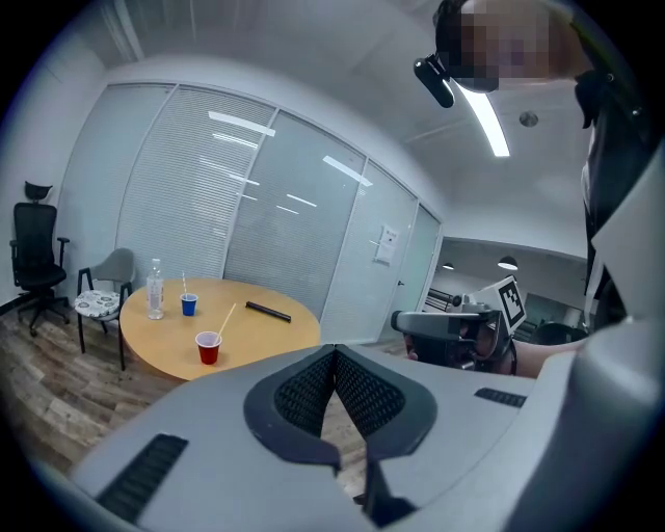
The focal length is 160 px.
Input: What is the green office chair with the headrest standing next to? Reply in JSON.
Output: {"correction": "The office chair with the headrest is black, not green.", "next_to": "a grey chair with a patterned seat"}
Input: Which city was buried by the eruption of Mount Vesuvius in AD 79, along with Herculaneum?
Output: Pompeii was buried by that eruption.
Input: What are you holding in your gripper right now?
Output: Nothing; it's empty.
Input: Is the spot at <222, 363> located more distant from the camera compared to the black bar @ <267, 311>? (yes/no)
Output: no
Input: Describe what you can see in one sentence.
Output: In an office-like room with glass partitions, a round wooden table holds a bottle, two cups with straws and a dark bar, with chairs to the left and a person holding a device to the right.
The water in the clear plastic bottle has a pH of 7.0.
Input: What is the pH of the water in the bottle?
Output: The water in the bottle has a pH of 7.0.
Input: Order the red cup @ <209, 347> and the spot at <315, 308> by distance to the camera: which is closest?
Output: red cup @ <209, 347>
